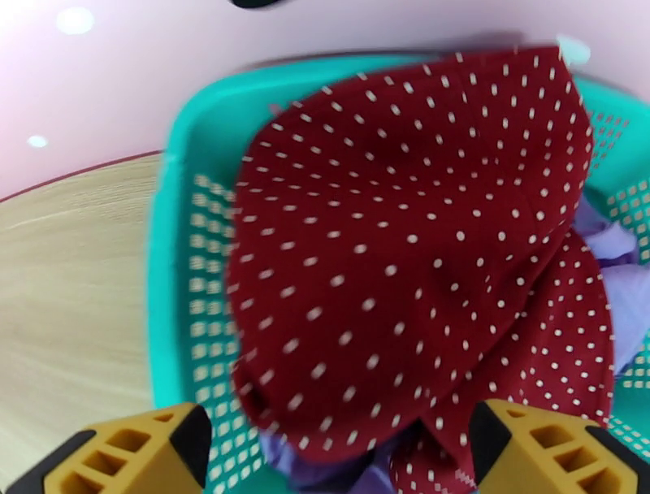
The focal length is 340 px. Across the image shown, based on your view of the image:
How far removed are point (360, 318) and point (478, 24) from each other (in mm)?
172

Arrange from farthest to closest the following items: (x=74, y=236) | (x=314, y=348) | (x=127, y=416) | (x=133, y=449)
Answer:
(x=74, y=236) > (x=127, y=416) > (x=314, y=348) > (x=133, y=449)

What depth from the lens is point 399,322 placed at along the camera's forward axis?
0.382 ft

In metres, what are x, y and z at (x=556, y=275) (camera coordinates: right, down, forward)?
(0.109, 0.009, 0.139)

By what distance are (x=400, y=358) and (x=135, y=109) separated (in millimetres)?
251

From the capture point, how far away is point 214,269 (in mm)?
165

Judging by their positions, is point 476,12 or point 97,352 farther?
point 97,352

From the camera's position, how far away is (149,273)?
0.449 feet

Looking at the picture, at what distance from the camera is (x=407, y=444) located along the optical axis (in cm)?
13.5

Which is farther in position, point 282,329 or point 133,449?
point 282,329

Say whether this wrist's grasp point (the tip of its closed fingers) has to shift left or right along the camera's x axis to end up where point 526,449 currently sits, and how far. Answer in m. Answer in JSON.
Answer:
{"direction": "right", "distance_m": 0.042}

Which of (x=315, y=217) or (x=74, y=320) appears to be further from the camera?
(x=74, y=320)

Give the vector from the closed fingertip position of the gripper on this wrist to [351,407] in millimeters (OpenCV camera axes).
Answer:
(4, 3, 21)

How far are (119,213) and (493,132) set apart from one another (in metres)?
0.293

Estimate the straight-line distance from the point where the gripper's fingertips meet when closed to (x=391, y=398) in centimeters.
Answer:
2.8

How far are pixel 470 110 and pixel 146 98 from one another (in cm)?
21.7

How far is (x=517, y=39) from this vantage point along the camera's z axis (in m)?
0.149

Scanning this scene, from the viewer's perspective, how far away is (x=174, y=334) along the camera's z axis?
0.132 metres

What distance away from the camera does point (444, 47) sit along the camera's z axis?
168 mm

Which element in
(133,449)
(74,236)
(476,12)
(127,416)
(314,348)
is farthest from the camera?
(74,236)

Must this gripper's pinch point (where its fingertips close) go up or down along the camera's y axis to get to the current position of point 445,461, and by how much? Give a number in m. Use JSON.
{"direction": "down", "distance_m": 0.037}

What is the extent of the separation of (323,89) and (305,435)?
0.145 metres

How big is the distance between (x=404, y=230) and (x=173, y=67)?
0.592ft

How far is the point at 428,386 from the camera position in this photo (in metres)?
0.113

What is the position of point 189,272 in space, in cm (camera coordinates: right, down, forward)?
(-6.6, 0.7, 14.7)

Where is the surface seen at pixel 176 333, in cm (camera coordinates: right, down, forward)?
(-6.7, 3.3, 13.3)

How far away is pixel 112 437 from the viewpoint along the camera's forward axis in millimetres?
61
